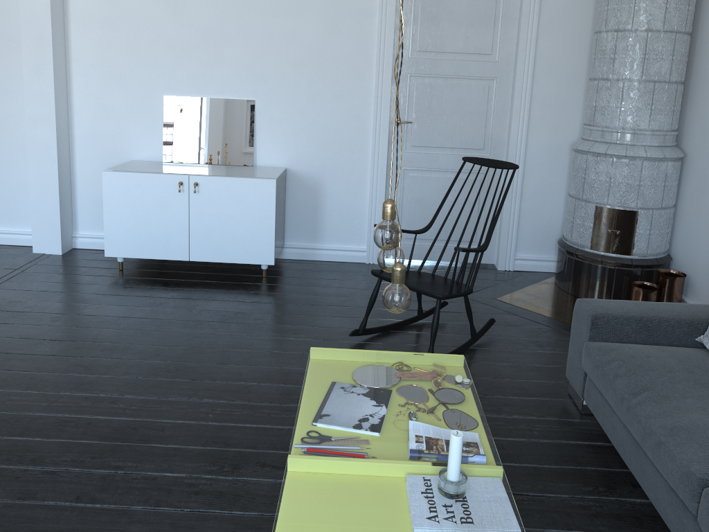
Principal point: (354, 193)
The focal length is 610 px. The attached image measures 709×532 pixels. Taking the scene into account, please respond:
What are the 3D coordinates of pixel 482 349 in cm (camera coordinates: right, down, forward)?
(71, 86, 337)

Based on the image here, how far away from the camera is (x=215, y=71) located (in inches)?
181

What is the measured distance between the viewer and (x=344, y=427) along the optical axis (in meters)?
9.67

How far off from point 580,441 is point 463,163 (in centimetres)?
171

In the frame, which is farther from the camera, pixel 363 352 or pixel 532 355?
pixel 363 352

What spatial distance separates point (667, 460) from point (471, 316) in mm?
1515

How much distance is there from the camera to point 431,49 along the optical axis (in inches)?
181

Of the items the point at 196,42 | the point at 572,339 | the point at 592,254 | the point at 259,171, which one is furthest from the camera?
the point at 259,171

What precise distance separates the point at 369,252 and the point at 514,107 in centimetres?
157

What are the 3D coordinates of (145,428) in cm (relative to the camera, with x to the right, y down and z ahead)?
(-85, 96, 249)

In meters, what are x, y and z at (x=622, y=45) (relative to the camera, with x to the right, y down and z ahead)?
(1.74, -0.96, 3.96)

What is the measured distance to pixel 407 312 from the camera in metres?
3.85

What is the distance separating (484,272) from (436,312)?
5.77 ft

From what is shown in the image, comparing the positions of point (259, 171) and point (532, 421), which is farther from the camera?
point (259, 171)

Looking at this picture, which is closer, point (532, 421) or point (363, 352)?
point (532, 421)

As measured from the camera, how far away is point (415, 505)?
984 cm

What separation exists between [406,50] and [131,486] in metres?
3.44

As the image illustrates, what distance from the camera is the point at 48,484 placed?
2131mm

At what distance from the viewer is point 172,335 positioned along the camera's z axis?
336 cm

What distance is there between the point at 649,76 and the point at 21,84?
4.50m

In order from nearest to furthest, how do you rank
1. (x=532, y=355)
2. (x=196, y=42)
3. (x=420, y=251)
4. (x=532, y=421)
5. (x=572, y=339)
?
1. (x=532, y=421)
2. (x=572, y=339)
3. (x=532, y=355)
4. (x=196, y=42)
5. (x=420, y=251)

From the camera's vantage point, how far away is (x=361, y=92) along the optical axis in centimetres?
461

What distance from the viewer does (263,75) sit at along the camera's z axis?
4599mm
